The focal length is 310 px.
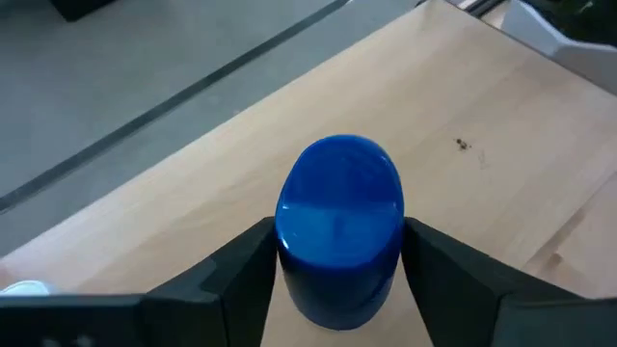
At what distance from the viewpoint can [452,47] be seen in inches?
9.90

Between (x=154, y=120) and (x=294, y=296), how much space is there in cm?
161.3

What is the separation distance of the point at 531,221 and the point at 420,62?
0.460 ft

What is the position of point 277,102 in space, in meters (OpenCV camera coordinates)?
(-0.026, -0.055, 0.235)

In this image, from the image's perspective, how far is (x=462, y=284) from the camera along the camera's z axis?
70 millimetres

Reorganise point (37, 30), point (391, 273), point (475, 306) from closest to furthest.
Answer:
1. point (475, 306)
2. point (391, 273)
3. point (37, 30)

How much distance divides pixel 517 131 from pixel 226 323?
223mm

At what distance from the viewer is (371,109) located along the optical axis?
0.226 m

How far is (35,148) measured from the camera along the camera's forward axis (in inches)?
58.31

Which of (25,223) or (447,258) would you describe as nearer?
(447,258)

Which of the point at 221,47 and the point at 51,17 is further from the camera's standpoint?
the point at 51,17

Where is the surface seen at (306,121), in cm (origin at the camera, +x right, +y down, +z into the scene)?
(-0.4, -3.9, 22.4)

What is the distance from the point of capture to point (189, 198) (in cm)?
20.1

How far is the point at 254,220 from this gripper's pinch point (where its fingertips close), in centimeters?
9.3

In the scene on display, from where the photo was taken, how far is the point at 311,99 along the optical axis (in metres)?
0.234

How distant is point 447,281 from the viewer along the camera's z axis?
0.075 meters

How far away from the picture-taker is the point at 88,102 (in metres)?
1.600

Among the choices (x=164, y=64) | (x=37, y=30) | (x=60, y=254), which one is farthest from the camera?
(x=37, y=30)

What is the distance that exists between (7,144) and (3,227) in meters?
0.478

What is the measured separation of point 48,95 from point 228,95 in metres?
1.002

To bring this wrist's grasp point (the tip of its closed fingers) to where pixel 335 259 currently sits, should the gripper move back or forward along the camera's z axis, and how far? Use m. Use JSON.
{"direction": "back", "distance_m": 0.025}

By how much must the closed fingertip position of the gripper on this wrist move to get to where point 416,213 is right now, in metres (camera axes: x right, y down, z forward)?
(0.053, 0.003, 0.076)

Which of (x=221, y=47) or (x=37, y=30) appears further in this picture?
(x=37, y=30)

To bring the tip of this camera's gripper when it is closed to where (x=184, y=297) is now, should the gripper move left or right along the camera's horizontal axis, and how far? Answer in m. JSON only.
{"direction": "left", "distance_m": 0.033}

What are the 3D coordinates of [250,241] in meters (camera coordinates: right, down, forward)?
(-0.016, 0.017, 0.084)

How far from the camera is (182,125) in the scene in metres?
1.467

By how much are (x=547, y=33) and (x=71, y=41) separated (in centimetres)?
237.2
